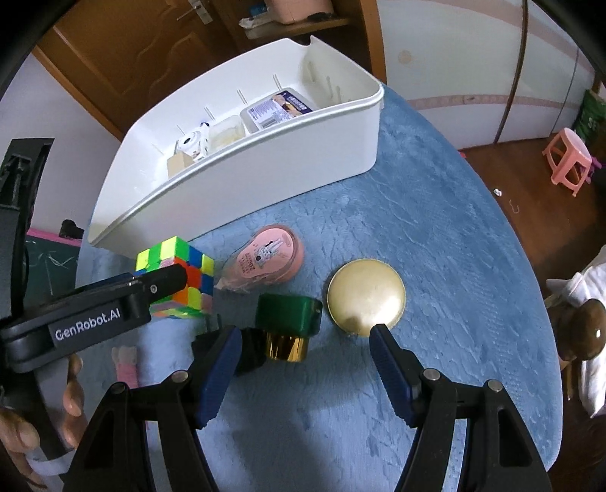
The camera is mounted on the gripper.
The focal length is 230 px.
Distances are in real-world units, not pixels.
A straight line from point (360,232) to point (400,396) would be thirteen centimetres long.
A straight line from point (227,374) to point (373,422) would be eleven centimetres long.
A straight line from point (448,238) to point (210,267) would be twenty-one centimetres long.
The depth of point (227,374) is nine centimetres.
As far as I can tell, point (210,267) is twenty centimetres from the camera.
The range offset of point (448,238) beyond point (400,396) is nine centimetres.
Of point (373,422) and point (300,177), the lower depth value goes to point (373,422).
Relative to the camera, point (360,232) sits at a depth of eighteen centimetres.
